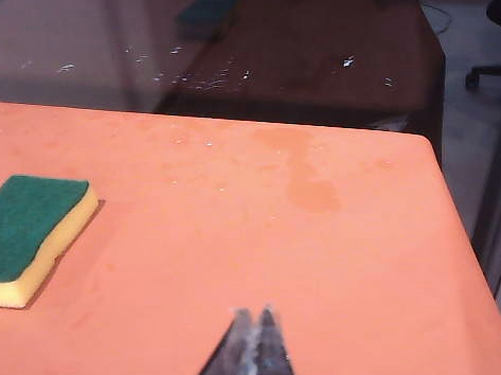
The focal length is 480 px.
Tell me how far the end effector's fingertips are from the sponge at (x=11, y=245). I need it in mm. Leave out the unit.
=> 307
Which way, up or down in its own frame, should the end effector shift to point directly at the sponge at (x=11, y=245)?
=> down
